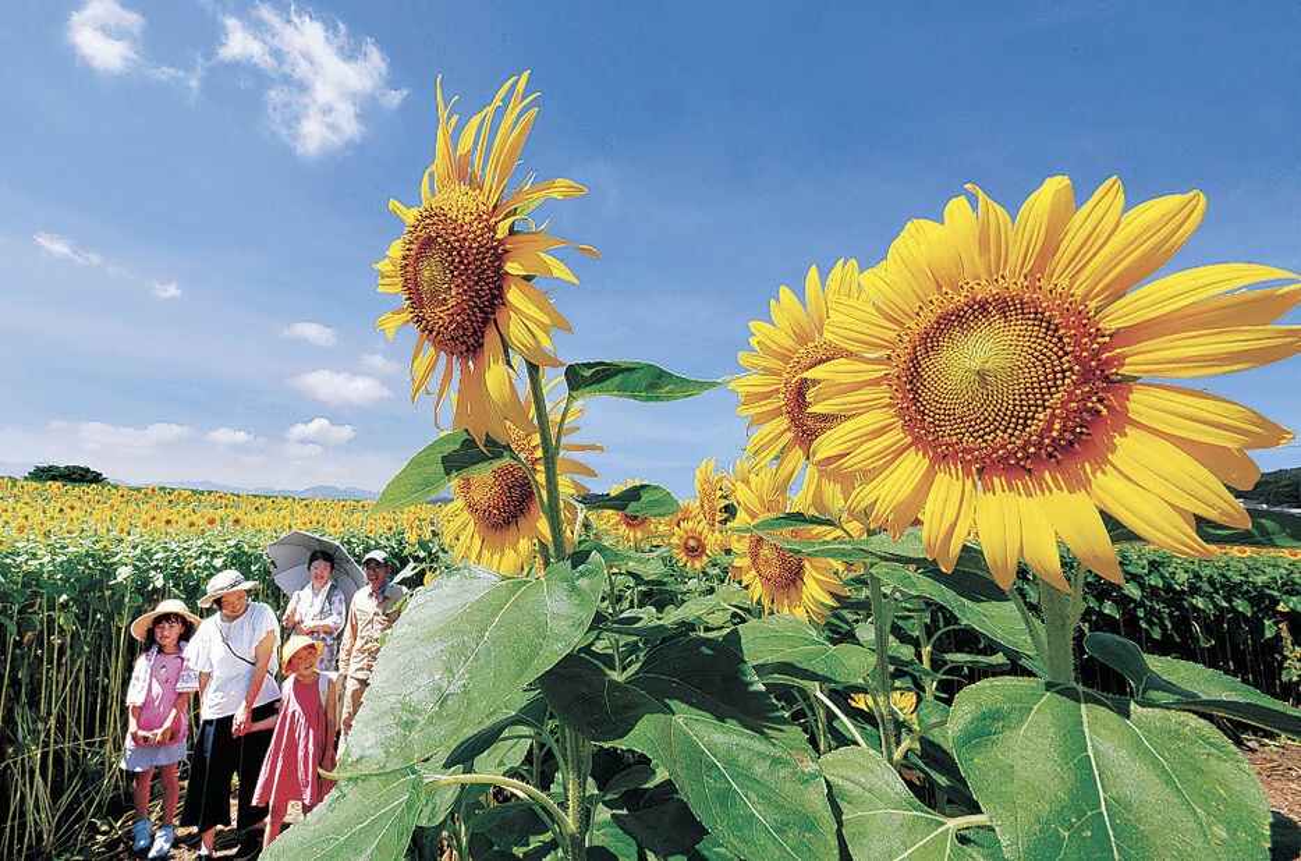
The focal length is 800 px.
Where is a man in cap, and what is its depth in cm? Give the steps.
Pixel: (365, 633)
Opposite edges: (340, 748), (386, 553)
Apparent span = sqrt((386 - 340)**2 + (748 - 553)**2) = 200 px
Physical span ~ 116.7 cm
Depth = focal length * physical span / apparent span = 800 * 116.7 / 200 = 466.8 cm
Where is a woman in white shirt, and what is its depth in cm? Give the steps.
Pixel: (231, 705)
Opposite edges: (209, 853), (240, 574)
Apparent span = sqrt((240 - 209)**2 + (853 - 574)**2) = 281 px
Physical span ~ 158.3 cm
Depth = focal length * physical span / apparent span = 800 * 158.3 / 281 = 450.7 cm
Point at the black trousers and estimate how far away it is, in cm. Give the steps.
Pixel: (222, 769)
Opposite edges: (201, 832), (259, 705)
Apparent span = sqrt((259 - 201)**2 + (832 - 705)**2) = 140 px
Physical span ~ 77.4 cm
Depth = focal length * physical span / apparent span = 800 * 77.4 / 140 = 442.3 cm
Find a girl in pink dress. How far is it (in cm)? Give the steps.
Pixel: (158, 718)
Opposite edges: (149, 854), (166, 601)
Apparent span = sqrt((166 - 149)**2 + (854 - 601)**2) = 254 px
Physical span ~ 139.0 cm
Depth = focal length * physical span / apparent span = 800 * 139.0 / 254 = 437.8 cm
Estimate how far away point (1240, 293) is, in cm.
122.9
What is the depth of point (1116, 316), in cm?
127.5
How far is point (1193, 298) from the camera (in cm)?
124.4
